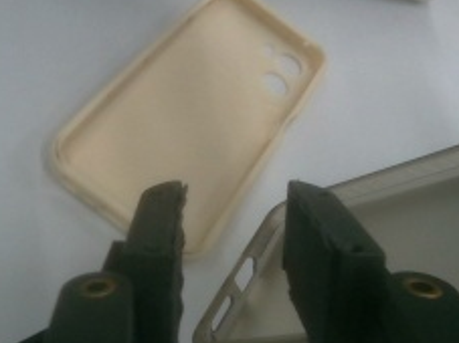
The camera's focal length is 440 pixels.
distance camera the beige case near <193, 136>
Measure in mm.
approx. 217 mm

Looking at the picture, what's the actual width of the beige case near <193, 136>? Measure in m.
approx. 0.081 m

